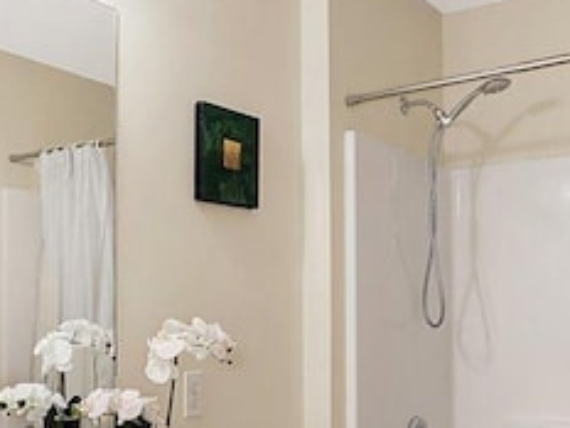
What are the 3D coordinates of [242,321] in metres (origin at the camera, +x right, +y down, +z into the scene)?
(-0.12, 0.30, 2.27)

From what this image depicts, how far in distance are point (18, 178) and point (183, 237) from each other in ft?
1.73

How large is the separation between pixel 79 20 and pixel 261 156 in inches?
28.6

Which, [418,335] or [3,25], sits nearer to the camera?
[3,25]

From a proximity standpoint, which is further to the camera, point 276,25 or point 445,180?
point 445,180

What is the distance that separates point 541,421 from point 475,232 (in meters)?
0.76

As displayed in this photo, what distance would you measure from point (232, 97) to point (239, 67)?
10cm

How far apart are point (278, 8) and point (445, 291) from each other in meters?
1.27

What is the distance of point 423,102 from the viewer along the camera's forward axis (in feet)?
9.78

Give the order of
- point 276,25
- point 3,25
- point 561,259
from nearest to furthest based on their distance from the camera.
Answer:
point 3,25 < point 276,25 < point 561,259

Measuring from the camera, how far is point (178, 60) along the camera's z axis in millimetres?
2159

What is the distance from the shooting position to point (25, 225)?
1685 millimetres

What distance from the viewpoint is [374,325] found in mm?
2672

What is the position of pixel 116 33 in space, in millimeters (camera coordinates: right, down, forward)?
(-392, -408, 1974)

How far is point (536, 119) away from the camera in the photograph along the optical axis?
315cm

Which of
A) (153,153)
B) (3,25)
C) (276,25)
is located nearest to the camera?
(3,25)

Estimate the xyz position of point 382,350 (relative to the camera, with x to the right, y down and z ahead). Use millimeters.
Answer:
(321, 457, 2701)

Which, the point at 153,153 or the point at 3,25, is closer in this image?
the point at 3,25

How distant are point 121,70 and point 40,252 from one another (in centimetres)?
51

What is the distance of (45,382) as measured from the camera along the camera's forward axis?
1.70 metres

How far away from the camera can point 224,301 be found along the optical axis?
87.2 inches

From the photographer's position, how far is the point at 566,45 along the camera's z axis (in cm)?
314

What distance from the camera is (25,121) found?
1.72 m
